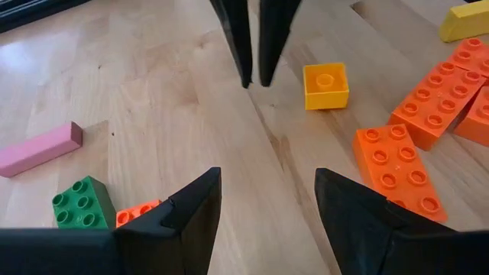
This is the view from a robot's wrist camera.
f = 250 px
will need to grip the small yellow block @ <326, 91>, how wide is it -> Something like 3.2 cm.
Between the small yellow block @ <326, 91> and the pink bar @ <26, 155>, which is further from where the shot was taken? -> The pink bar sits farther back.
